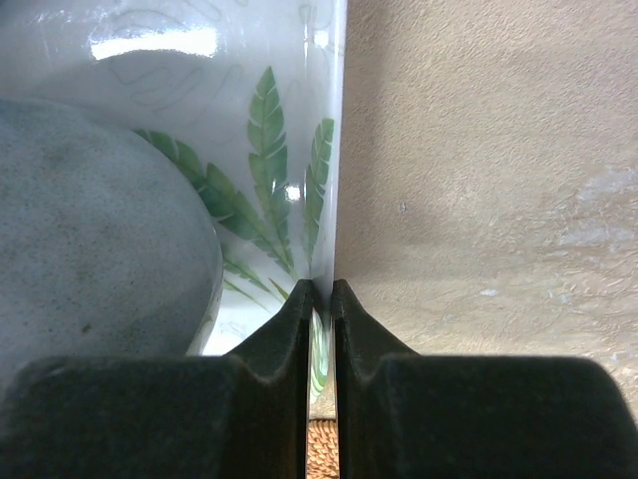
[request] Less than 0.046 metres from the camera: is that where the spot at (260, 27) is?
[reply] no
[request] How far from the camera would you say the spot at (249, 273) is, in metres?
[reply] 0.152 metres
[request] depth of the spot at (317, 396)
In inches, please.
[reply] 7.7 inches
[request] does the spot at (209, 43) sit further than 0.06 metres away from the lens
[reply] yes
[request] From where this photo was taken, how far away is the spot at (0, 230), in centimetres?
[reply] 8.1 centimetres
